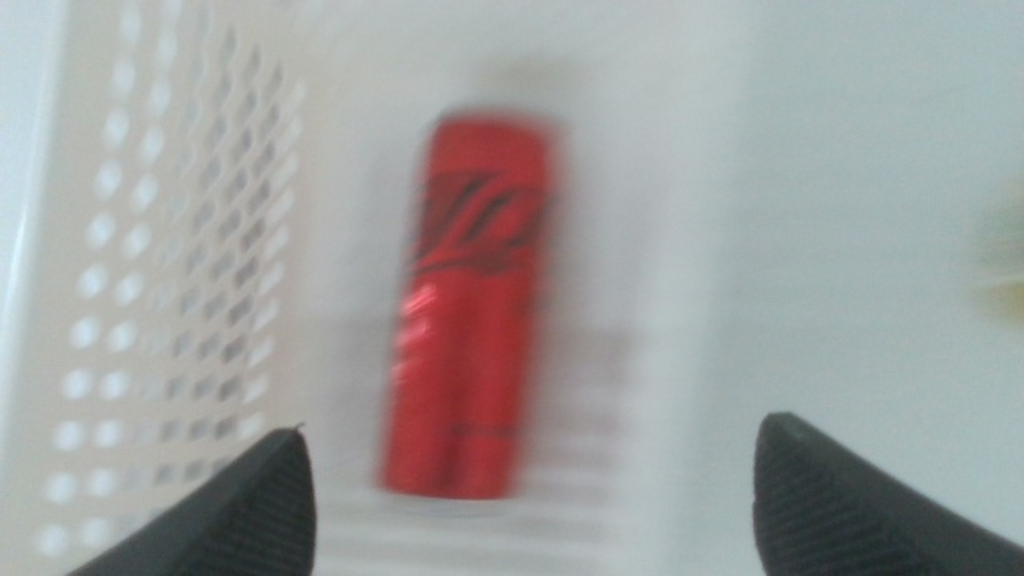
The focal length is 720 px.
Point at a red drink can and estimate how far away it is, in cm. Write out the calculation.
Pixel: (466, 304)
Endpoints: (445, 496), (492, 119)
Size in the image = sqrt((492 - 445)**2 + (496 - 119)**2) = 380 px
Real size ~ 13.4 cm
Distance = focal length * real size / size in the image = 720 * 13.4 / 380 = 25.4 cm
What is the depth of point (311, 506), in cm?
11.5
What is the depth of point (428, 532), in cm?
30.0
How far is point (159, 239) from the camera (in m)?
0.238
